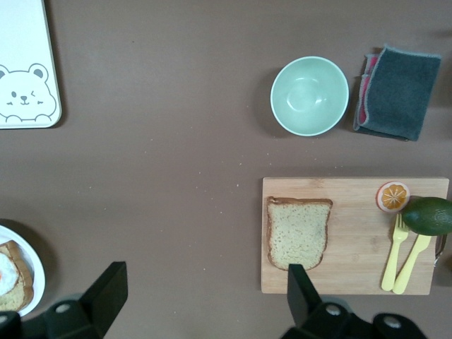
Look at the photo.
fingertip proximity winner the green bowl at (x=309, y=88) vs the orange slice at (x=393, y=194): The green bowl
